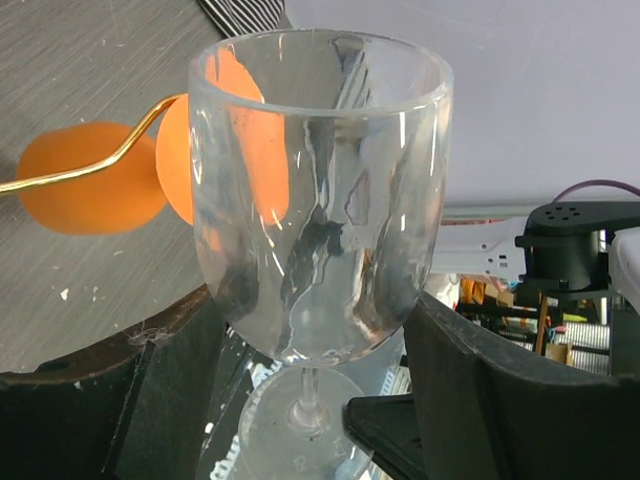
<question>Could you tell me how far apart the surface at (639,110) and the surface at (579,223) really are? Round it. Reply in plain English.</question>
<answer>roughly 38 cm</answer>
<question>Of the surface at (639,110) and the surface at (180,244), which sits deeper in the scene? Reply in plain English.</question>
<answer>That's the surface at (639,110).</answer>
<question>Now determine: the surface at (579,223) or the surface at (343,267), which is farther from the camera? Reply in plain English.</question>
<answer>That would be the surface at (579,223).</answer>
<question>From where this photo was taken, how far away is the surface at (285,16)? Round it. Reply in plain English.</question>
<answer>Roughly 64 cm from the viewpoint.</answer>
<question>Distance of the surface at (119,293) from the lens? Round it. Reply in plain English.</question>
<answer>Estimated at 43 cm.</answer>
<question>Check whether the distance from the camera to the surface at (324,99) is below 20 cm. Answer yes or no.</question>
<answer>Yes</answer>
